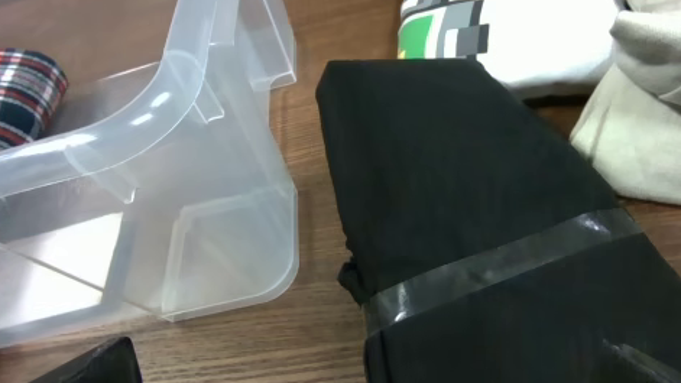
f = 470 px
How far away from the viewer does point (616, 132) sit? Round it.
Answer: 21 centimetres
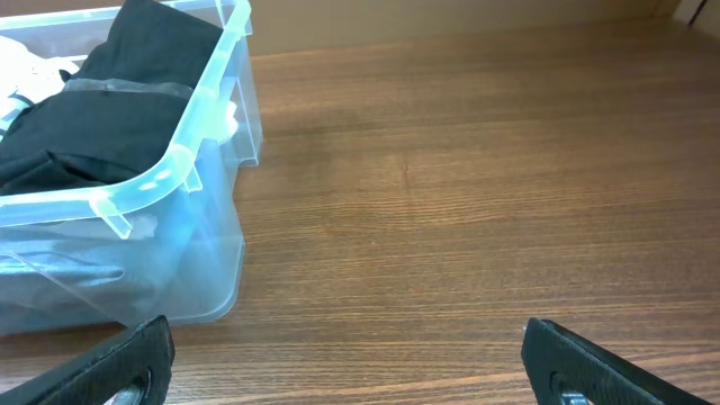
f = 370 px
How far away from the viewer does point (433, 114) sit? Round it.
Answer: 42 centimetres
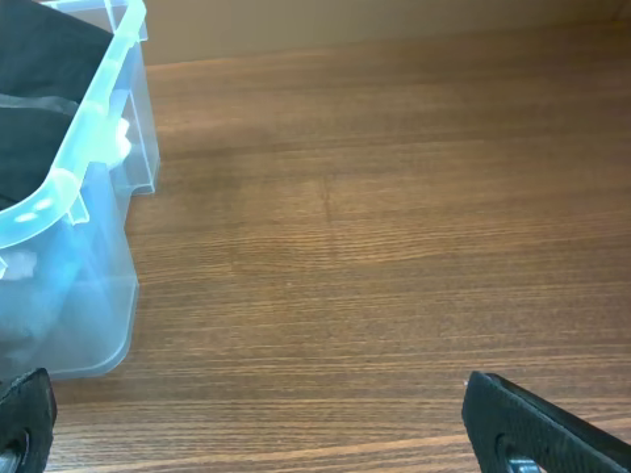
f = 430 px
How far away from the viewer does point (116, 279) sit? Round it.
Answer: 23 centimetres
